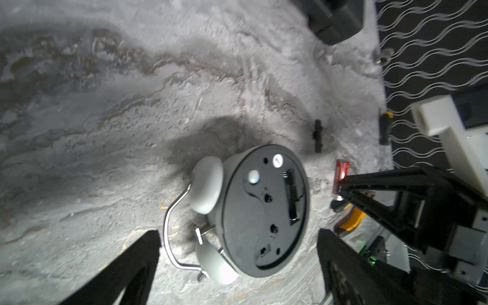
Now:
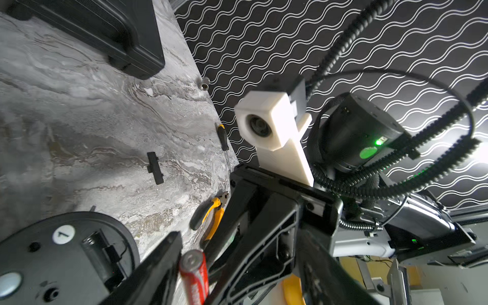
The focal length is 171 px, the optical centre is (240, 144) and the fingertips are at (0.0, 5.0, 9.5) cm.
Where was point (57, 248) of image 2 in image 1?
[273, 169]
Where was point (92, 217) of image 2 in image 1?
[292, 156]
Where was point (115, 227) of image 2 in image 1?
[301, 172]
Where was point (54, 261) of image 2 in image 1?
[271, 176]
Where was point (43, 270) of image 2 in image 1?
[267, 179]
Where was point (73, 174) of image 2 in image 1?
[272, 119]
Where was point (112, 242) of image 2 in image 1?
[296, 184]
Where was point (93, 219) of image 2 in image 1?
[292, 159]
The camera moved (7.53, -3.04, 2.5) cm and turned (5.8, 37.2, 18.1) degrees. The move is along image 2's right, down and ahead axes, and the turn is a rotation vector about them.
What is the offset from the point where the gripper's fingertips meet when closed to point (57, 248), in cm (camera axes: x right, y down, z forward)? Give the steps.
Match in image 1: (273, 169)
Lens distortion: small
Without the rotation = (273, 169) rotated by (-5.8, -37.2, -18.1) degrees = (168, 196)
Parallax in x = 168 - 57 = 111 px
Pixels from centre = 168 - 240 = -72 px
Depth = (focal length · move right - pixels from centre · move ahead) / parallax = (171 · 7.53 - (-72) · 2.5) / 111 = (1287.63 - (-180)) / 111 = 1467.63 / 111 = 13.2 cm
Right of the camera ≈ -14.2 cm
Down from the camera ≈ 7.6 cm
Offset = (right, down, depth) - fingertips = (-14.2, 7.6, 13.2) - (0.0, 5.0, 9.5) = (-14.2, 2.6, 3.7) cm
Would closing now pinch that exact spot? no
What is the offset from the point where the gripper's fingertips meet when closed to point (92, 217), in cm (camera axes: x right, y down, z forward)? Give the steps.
Match in image 1: (292, 156)
Lens distortion: small
Without the rotation = (292, 156) rotated by (-5.8, -37.2, -18.1) degrees = (183, 175)
Parallax in x = 183 - 92 = 91 px
Pixels from centre = 183 - 240 = -57 px
Depth = (focal length · move right - pixels from centre · move ahead) / parallax = (171 · 7.53 - (-57) · 2.5) / 91 = (1287.63 - (-142.5)) / 91 = 1430.13 / 91 = 15.7 cm
Right of the camera ≈ -13.7 cm
Down from the camera ≈ 6.3 cm
Offset = (right, down, depth) - fingertips = (-13.7, 6.3, 15.7) - (0.0, 5.0, 9.5) = (-13.7, 1.3, 6.2) cm
Would closing now pinch that exact spot? no
